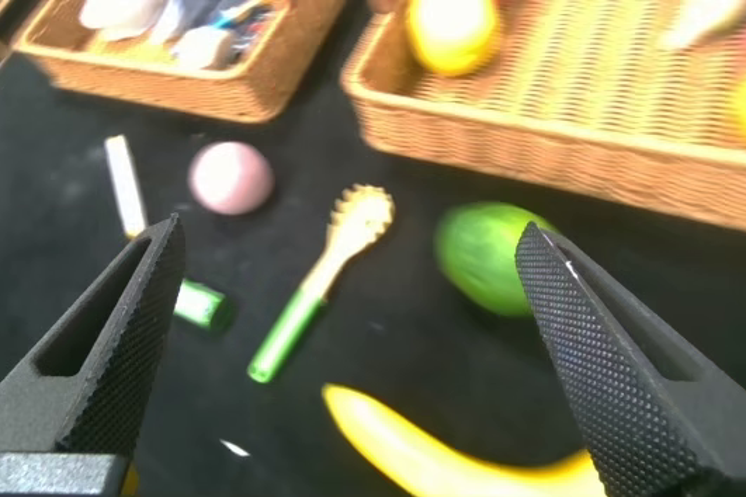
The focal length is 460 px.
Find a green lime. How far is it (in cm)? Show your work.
Location: (481, 229)
Endpoints: (475, 301), (503, 204)
Apparent size = sqrt((503 - 475)^2 + (301 - 204)^2) = 101 px
True size: about 6.3 cm
Depth = focal length * true size / apparent size = 460 * 6.3 / 101 = 28.7 cm
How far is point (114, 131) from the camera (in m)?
0.552
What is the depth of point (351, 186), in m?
0.393
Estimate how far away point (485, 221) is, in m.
0.280
